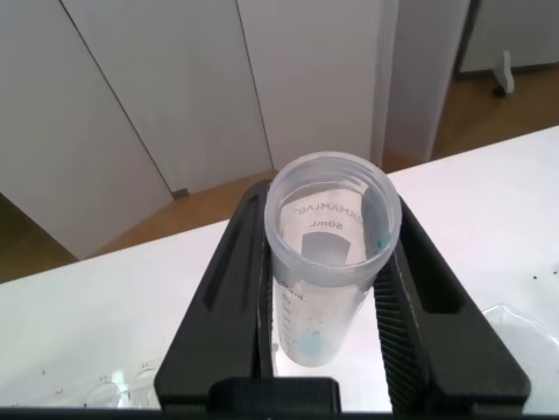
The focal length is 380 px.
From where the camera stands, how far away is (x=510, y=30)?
1396 millimetres

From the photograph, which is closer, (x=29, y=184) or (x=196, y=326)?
(x=196, y=326)

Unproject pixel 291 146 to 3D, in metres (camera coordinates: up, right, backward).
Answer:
(0.215, 0.042, -1.278)

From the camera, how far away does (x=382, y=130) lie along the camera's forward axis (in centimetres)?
105.0

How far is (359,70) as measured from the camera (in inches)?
36.00

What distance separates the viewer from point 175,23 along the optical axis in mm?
958

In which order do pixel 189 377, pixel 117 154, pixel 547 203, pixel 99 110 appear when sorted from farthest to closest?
pixel 117 154 → pixel 99 110 → pixel 547 203 → pixel 189 377

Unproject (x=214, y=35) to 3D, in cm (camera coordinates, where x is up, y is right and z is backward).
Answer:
(46.7, -17.3, -100.6)

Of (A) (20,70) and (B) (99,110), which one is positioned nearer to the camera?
(A) (20,70)

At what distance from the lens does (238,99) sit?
1.18 meters

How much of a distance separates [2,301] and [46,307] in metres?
0.06

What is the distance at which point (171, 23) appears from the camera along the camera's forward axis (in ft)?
3.14

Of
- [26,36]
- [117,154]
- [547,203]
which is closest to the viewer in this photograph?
[547,203]

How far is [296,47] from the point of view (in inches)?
37.87

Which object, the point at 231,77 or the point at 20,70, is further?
the point at 231,77

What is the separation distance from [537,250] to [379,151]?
2.464 ft

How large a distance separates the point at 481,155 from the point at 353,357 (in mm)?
309

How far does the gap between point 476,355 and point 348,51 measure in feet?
3.02

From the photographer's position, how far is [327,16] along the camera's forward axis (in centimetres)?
85.2

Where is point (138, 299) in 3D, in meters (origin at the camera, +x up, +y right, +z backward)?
(-0.101, -0.160, -0.426)

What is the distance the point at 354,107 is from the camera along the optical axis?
100.8cm

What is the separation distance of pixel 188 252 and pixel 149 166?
3.054ft

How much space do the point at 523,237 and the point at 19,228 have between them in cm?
177.7
